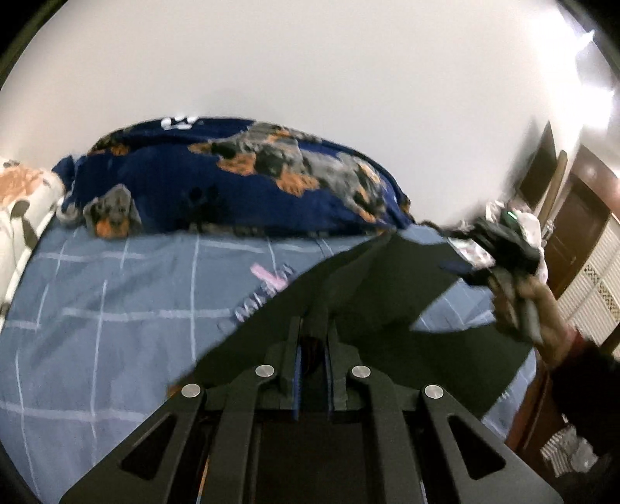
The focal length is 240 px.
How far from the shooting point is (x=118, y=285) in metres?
0.234

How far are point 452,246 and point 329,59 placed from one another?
0.718m

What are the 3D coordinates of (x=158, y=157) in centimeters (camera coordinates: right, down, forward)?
(-24.9, -17.2, 30.5)

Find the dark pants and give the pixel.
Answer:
(349, 294)

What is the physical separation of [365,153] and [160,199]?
1.749ft

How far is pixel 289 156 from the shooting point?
1.382ft

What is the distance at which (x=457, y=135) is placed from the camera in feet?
2.228

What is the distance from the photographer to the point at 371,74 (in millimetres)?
447

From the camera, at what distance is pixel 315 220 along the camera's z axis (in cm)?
43.6

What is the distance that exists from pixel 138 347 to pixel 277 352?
20.8 cm

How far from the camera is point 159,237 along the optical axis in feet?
1.065

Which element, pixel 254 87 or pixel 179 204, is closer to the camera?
pixel 179 204

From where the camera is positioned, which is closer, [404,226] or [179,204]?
[179,204]

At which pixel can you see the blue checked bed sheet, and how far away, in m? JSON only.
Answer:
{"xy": [116, 302], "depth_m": 0.218}

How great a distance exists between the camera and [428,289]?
0.478m

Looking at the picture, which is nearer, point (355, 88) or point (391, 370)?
point (391, 370)

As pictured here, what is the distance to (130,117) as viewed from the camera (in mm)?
312

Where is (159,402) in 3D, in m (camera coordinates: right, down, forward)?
(-0.144, 0.134, 0.166)

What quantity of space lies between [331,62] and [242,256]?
0.472 metres

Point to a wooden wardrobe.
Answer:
[573,233]
